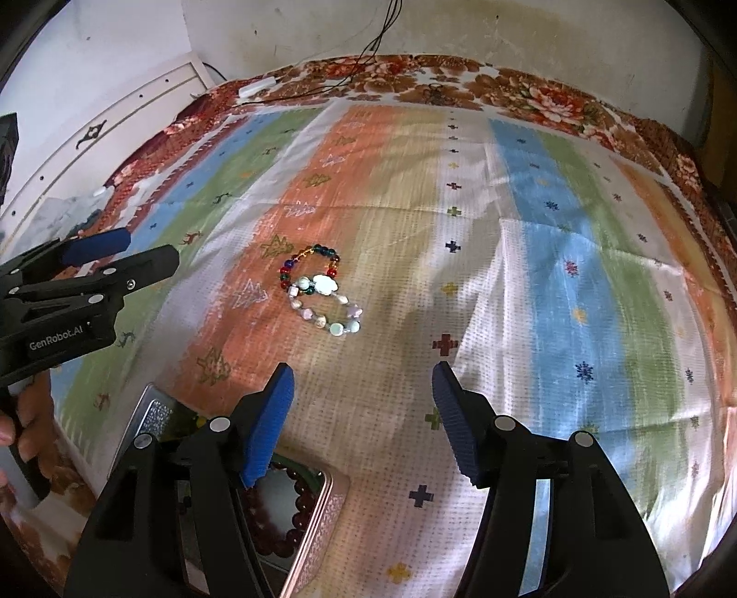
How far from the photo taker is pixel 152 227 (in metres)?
0.365

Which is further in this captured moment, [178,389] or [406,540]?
[178,389]

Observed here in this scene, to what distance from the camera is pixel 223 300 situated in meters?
0.266

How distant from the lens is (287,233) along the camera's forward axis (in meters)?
0.317

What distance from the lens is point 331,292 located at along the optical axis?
0.843ft

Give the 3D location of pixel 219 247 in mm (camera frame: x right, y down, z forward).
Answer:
(-182, -67, 310)

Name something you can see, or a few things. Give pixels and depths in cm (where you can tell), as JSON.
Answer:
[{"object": "silver tin", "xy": [147, 414], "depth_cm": 14.2}, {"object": "pink-rimmed tin", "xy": [322, 519], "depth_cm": 10.9}, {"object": "pastel shell-and-stone bracelet", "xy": [324, 285]}]

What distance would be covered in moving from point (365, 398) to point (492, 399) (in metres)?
0.095

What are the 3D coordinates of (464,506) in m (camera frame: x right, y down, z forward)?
(0.062, 0.132, 0.139)

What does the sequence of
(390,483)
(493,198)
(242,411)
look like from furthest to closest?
(493,198), (390,483), (242,411)

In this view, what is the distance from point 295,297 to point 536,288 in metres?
0.235

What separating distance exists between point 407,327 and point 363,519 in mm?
155

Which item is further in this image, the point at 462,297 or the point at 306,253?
the point at 306,253

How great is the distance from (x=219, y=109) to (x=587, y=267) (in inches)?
42.35

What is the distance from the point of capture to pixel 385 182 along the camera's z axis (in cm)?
35.6

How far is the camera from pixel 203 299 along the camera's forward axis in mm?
267

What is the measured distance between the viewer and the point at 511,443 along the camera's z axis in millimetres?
66

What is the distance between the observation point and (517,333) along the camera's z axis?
8.79 inches
